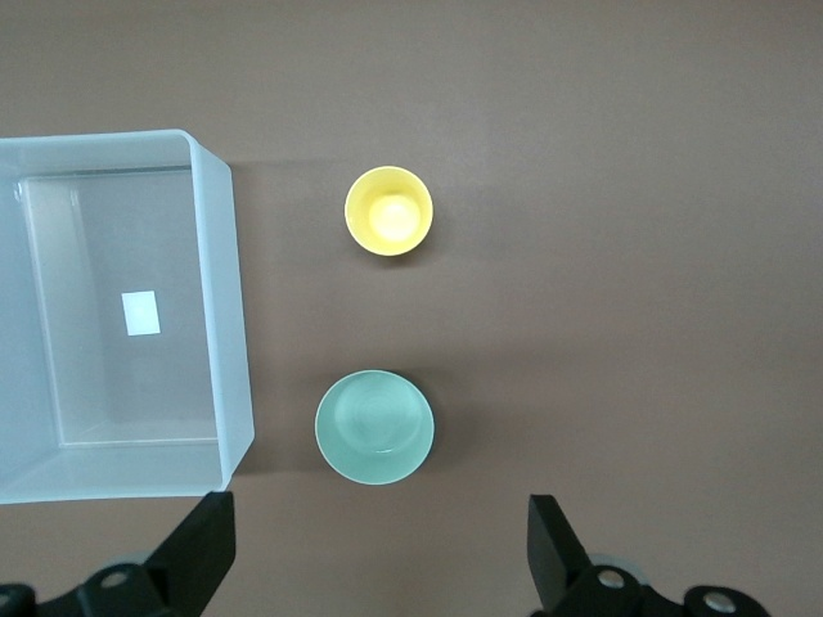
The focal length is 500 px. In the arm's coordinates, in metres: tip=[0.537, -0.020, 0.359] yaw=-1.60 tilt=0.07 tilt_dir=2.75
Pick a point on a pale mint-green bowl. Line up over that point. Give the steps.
Pale mint-green bowl: pixel (376, 420)
Where the gripper would land: (414, 318)
Gap right in the image ≈ -0.045 m
Gap up in the image ≈ -0.112 m
Image right, in the arm's axes = (cos(yaw), sin(yaw)) = (cos(-1.60), sin(-1.60)) = (-0.029, -1.000)
Image up, in the arm's axes = (-sin(yaw), cos(yaw)) = (1.000, -0.029)
Move = gap right × image right + gap up × image up = -0.045 × (-0.029, -1.000) + (-0.112) × (1.000, -0.029) = (-0.111, 0.048) m
Target = tip + move = (0.537, -0.020) + (-0.111, 0.048) = (0.426, 0.028) m
Distance to move = √((-0.111)² + 0.048²) = 0.121 m
Lined up before the move (within 0.02 m)? 0.121 ≥ 0.02, so no
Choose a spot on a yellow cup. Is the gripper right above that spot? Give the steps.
Yellow cup: pixel (390, 211)
Where the gripper would land: (414, 318)
Gap right in the image ≈ -0.023 m
Gap up in the image ≈ 0.111 m
Image right, in the arm's axes = (cos(yaw), sin(yaw)) = (cos(-1.60), sin(-1.60)) = (-0.029, -1.000)
Image up, in the arm's axes = (-sin(yaw), cos(yaw)) = (1.000, -0.029)
Move = gap right × image right + gap up × image up = -0.023 × (-0.029, -1.000) + 0.111 × (1.000, -0.029) = (0.112, 0.020) m
Target = tip + move = (0.537, -0.020) + (0.112, 0.020) = (0.649, 0.000) m
Distance to move = √(0.112² + 0.020²) = 0.114 m
Lined up (within 0.02 m)? 0.114 ≥ 0.02, so no
